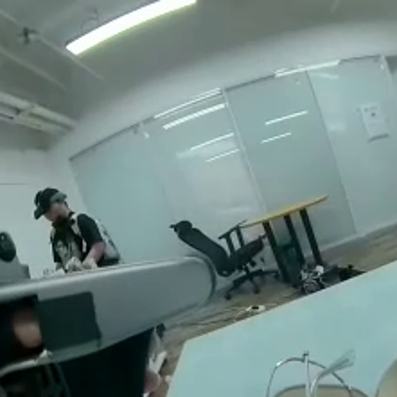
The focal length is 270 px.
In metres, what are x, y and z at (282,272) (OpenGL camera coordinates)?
(0.838, -0.740, -2.636)

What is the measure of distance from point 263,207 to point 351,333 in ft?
10.121

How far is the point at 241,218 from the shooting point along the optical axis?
10.874 ft

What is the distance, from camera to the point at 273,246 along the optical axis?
263.5cm

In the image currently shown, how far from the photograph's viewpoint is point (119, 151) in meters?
3.630

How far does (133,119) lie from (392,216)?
3.485m

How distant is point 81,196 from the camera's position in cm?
371.9

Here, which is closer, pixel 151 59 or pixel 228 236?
pixel 228 236

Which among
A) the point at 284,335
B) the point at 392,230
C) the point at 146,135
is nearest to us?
the point at 284,335

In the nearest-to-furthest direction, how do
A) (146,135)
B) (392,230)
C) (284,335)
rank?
1. (284,335)
2. (392,230)
3. (146,135)

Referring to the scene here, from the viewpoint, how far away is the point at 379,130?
9.920 feet

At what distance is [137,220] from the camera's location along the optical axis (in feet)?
11.683

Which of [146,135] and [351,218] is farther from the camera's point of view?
[146,135]

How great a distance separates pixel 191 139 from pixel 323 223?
74.80 inches

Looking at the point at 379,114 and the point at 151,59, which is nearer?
the point at 379,114

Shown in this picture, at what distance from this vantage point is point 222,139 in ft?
11.110

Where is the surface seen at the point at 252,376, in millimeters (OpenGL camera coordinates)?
(46, -189, -249)

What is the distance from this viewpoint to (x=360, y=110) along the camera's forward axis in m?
3.082

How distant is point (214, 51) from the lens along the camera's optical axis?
3.452 m

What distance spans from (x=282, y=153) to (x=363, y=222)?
1335mm

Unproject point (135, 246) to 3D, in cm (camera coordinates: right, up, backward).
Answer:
(-79.6, -57.5, -355.7)

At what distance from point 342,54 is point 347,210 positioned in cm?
204.9

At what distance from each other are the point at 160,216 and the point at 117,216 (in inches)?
22.01
